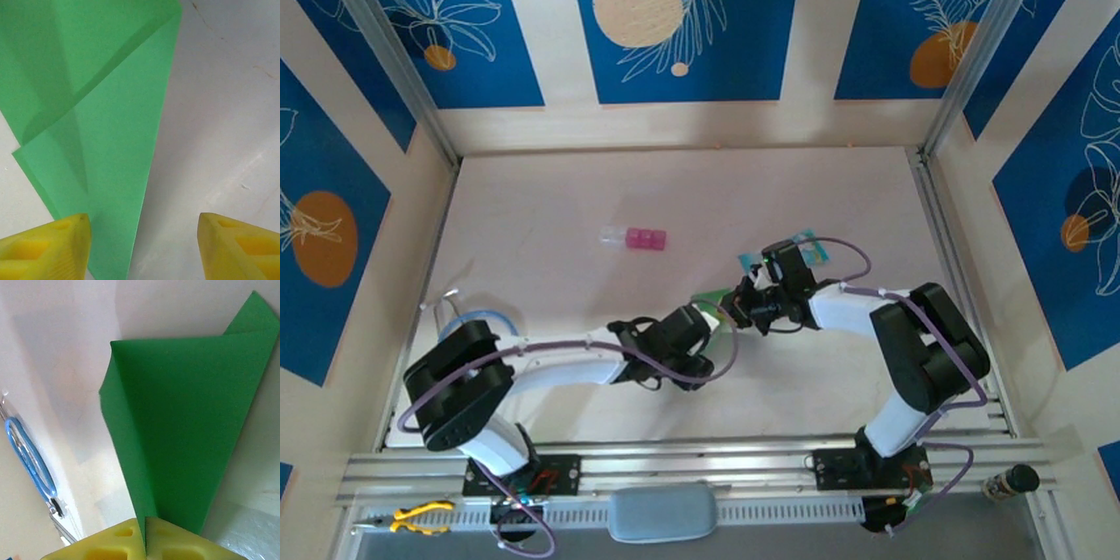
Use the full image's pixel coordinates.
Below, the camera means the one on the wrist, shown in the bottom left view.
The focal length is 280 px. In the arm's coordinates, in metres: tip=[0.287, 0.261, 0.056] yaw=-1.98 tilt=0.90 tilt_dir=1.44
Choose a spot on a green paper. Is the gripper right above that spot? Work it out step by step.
Green paper: at (192, 426)
Going straight down, the gripper lands at: (220, 475)
Gap right in the image ≈ -0.017 m
Gap up in the image ≈ 0.017 m
Image right, in the arm's axes = (cos(yaw), sin(yaw)) = (cos(-1.98), sin(-1.98)) = (-0.398, -0.917)
Image up, in the arm's axes = (-sin(yaw), cos(yaw)) = (0.917, -0.398)
Move = gap right · image right + gap up · image up = -0.017 · (-0.398, -0.917) + 0.017 · (0.917, -0.398) = (0.022, 0.009) m
Goal = tip + move = (0.287, 0.261) + (0.022, 0.009) = (0.309, 0.270) m
Distance to move = √(0.022² + 0.009²) = 0.024 m
Lined up (within 0.02 m)? 0.024 ≥ 0.02, so no
